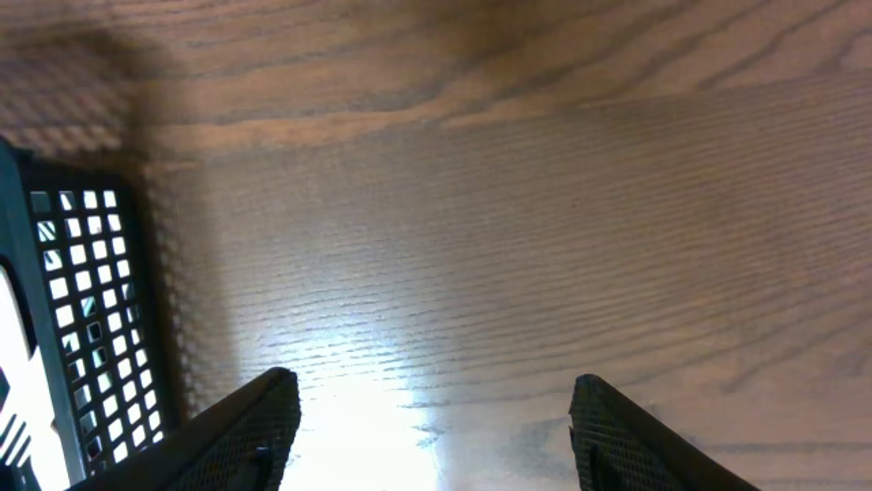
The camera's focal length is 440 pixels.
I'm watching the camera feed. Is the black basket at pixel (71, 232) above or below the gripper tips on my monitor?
In the photo, the black basket at pixel (71, 232) is above the gripper tips.
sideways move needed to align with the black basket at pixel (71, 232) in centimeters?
Roughly 16.2 cm left.
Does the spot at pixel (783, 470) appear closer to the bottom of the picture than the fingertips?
Yes.
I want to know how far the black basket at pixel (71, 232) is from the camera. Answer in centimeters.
19.6 cm or so.
